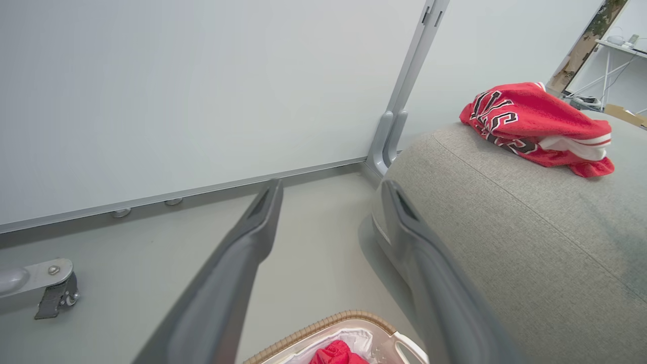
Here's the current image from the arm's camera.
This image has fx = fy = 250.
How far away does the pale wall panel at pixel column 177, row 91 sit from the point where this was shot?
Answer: 40.2 cm.
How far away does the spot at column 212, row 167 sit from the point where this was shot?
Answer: 52.9 cm.
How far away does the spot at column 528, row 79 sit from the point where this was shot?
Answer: 102.6 cm.
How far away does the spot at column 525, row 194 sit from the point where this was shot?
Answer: 32.0 cm.
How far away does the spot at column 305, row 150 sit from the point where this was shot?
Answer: 64.1 cm.
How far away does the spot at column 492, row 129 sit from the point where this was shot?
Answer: 35.6 cm.
